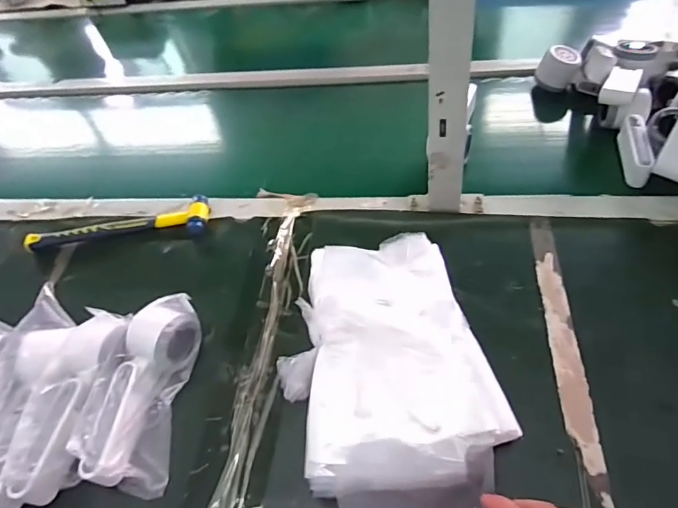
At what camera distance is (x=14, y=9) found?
1278 mm

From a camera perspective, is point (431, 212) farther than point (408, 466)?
Yes

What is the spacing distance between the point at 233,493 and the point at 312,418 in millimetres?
100

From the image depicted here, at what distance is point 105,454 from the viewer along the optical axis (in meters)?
0.439

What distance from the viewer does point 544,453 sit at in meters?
0.420

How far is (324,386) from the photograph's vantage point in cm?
42.7

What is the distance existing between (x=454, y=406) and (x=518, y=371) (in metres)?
0.110

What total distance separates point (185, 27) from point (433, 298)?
1.761 metres

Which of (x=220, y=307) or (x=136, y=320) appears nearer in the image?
(x=136, y=320)

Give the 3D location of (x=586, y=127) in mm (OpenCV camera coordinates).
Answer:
(419, -214, 763)

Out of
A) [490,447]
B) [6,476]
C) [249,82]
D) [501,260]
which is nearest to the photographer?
[490,447]

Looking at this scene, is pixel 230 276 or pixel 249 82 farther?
pixel 249 82

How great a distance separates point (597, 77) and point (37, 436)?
78.5 centimetres

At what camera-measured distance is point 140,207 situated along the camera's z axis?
69.6cm

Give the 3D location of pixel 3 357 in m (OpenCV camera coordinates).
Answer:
(-0.331, 0.101, 0.489)

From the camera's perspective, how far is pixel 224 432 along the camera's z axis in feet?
1.568

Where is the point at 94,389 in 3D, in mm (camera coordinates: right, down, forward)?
(-225, 124, 456)

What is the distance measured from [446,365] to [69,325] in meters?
0.393

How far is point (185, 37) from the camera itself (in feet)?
6.010

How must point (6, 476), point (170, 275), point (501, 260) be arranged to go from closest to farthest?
point (6, 476), point (501, 260), point (170, 275)

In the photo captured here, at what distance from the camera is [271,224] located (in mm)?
628

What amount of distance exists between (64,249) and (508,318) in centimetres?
57.9

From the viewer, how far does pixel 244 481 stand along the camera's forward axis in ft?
1.451
